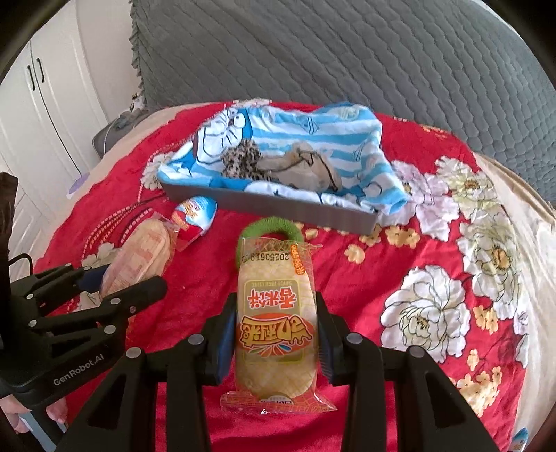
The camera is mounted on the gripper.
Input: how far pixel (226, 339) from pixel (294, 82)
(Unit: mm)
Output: 632
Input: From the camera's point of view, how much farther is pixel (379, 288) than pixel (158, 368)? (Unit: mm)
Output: 122
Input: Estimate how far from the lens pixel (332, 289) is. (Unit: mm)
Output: 197
